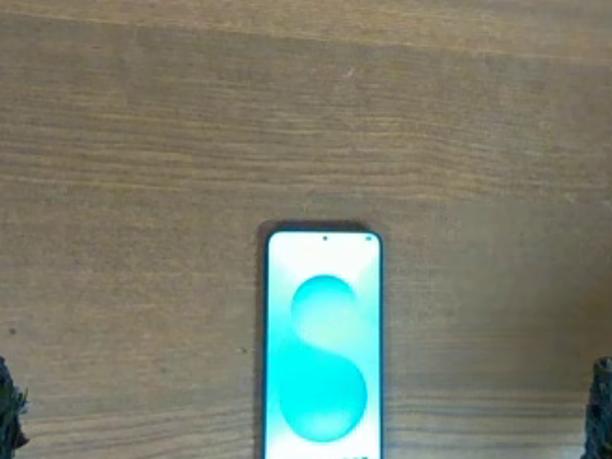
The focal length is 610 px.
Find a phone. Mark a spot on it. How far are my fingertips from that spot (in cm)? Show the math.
Where the fingertips would meet: at (306, 396), depth: about 9.5 cm
Phone: at (321, 375), depth: about 37.5 cm
Ahead = object depth - fingertip depth = 37.5 - 9.5 = 28.0 cm
Right of the fingertips: about 0.6 cm
Down from the fingertips: about 8.6 cm
Distance = sqrt(ahead^2 + right^2 + down^2) = sqrt(28.0^2 + 0.6^2 + 8.6^2) = 29.3 cm
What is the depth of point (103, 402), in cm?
35.6
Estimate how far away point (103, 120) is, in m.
0.38
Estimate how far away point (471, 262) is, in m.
0.42
